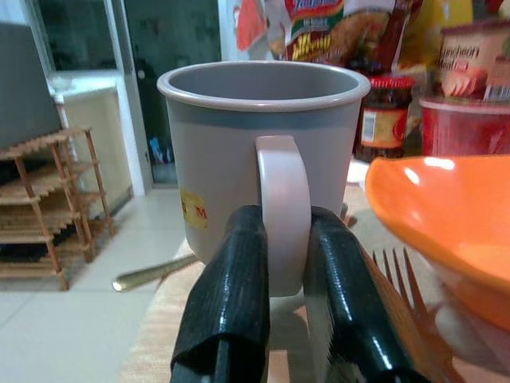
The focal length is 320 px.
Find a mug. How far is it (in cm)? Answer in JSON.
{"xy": [263, 131], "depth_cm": 11.2}
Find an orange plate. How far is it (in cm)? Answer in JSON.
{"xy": [445, 205], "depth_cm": 23.5}
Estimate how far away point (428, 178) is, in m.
0.243
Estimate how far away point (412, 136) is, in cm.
43.9
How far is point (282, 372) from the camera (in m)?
0.150
